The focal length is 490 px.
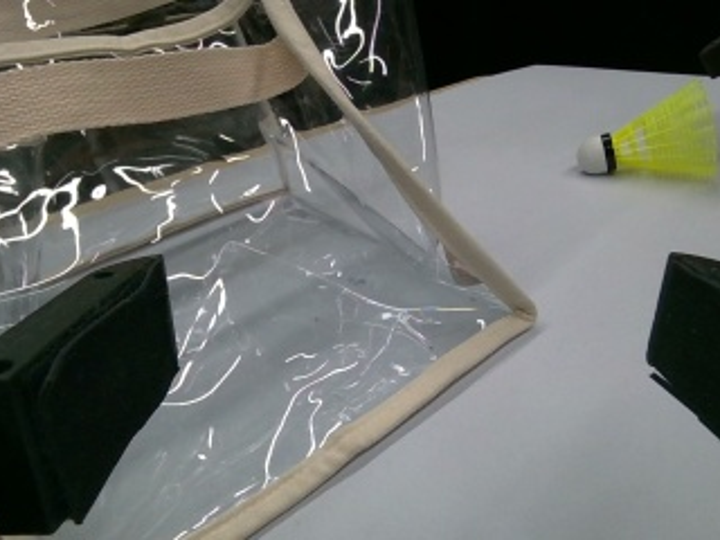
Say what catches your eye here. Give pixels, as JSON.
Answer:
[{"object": "clear bag", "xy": [273, 293]}]

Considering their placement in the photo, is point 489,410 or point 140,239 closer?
point 489,410

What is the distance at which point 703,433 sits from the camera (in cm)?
16.1

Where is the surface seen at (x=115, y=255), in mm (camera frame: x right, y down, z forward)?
(-164, -10, 335)

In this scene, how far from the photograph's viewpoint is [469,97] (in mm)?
579

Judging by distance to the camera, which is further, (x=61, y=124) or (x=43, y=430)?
(x=61, y=124)

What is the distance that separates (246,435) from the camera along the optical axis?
0.189 m

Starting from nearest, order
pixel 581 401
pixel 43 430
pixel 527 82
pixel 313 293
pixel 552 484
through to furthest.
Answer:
1. pixel 43 430
2. pixel 552 484
3. pixel 581 401
4. pixel 313 293
5. pixel 527 82

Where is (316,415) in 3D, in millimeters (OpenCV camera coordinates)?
(-17, 57, 193)

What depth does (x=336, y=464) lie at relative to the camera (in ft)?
0.551

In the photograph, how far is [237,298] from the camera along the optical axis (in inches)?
10.68

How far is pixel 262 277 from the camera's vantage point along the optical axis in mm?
286

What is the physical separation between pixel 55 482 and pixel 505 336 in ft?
0.585

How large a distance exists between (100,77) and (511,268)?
0.675 feet

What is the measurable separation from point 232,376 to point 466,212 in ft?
0.609

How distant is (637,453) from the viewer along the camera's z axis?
0.521 ft

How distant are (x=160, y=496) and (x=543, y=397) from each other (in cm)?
14.3

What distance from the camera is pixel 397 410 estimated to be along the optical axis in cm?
18.3
